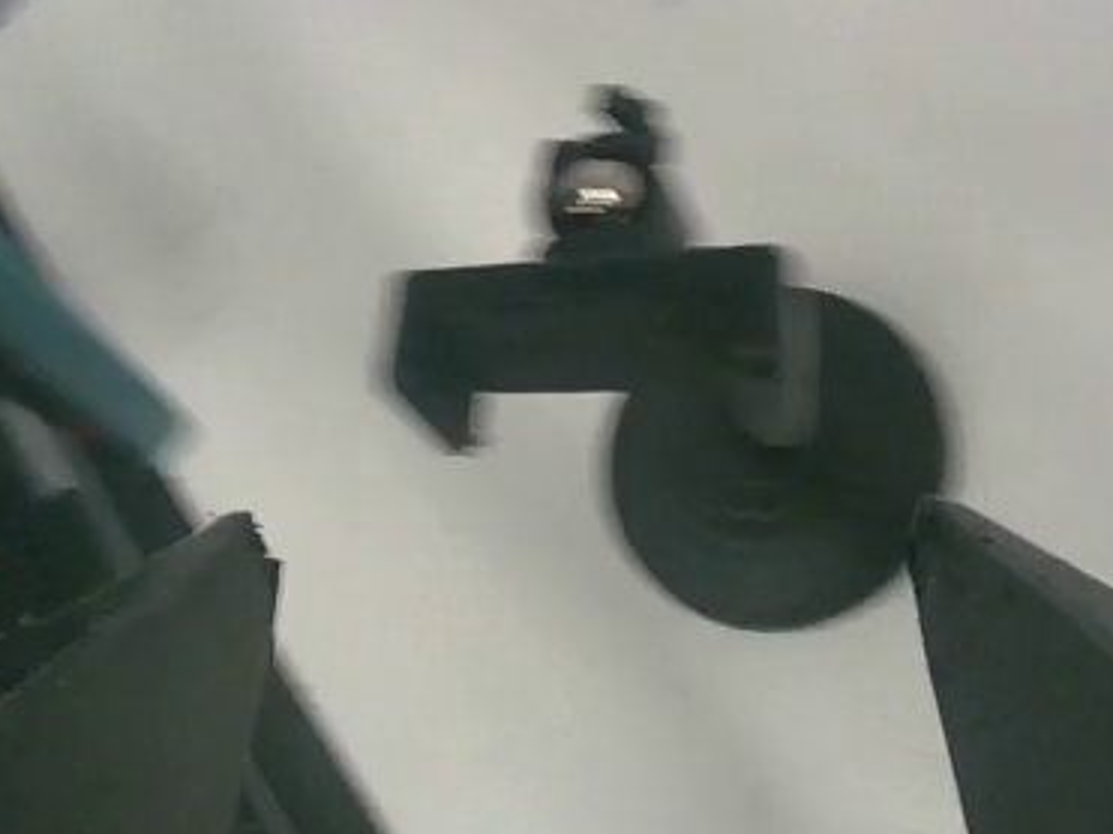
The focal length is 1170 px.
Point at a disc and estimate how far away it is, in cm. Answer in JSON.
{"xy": [769, 541], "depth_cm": 35.7}
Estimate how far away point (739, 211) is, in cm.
41.8
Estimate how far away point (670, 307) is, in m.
0.203
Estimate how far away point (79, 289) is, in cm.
51.1
